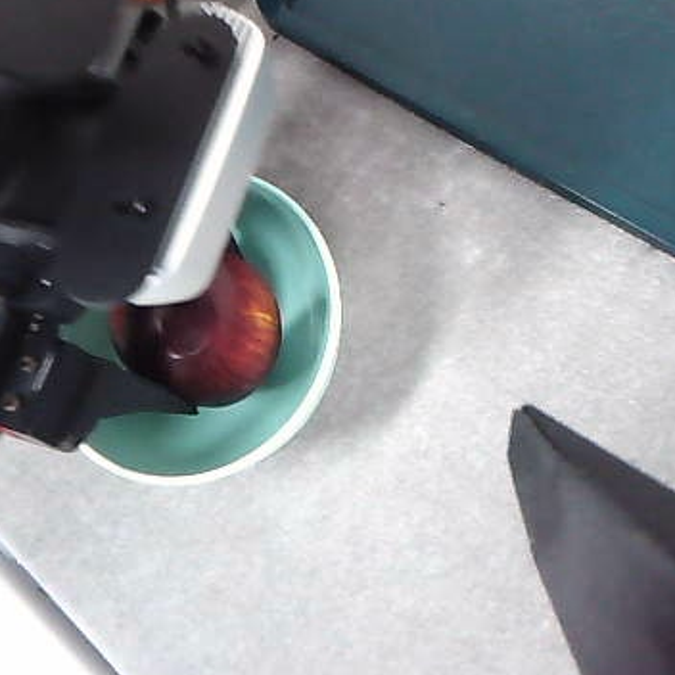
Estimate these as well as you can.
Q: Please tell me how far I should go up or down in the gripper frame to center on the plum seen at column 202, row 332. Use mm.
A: 73 millimeters down
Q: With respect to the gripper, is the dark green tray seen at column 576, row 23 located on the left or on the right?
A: Right
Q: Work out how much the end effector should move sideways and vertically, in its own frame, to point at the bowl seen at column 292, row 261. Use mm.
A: 18 millimeters to the right, 60 millimeters down
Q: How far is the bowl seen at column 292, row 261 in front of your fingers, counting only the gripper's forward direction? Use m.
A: 0.20 meters
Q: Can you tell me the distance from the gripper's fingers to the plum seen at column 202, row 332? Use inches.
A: 7 inches
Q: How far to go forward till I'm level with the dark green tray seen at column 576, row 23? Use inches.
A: 10 inches
